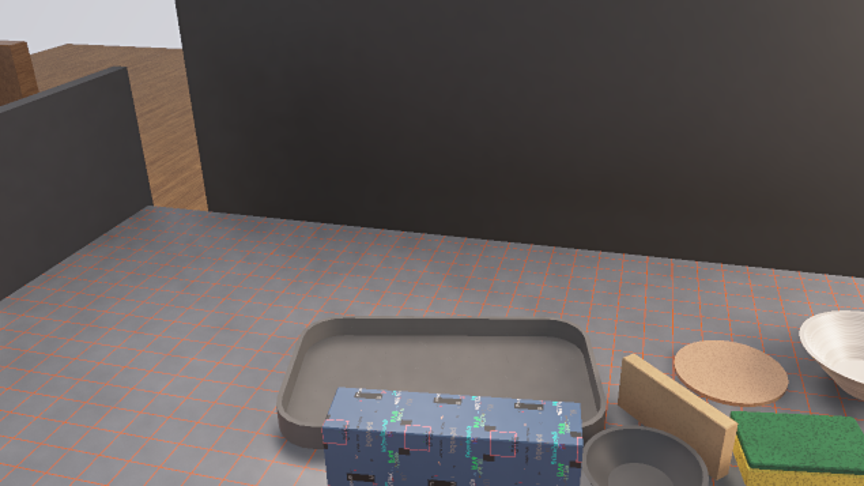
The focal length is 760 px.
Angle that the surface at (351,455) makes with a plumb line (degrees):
0 deg
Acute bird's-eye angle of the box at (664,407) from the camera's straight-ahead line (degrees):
30 deg
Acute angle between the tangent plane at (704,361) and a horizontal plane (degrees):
0 deg
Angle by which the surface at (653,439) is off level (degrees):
51 deg
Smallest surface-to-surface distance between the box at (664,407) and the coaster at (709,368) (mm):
57 millimeters
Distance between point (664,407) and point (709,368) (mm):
117 millimeters
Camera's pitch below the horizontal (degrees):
26 deg
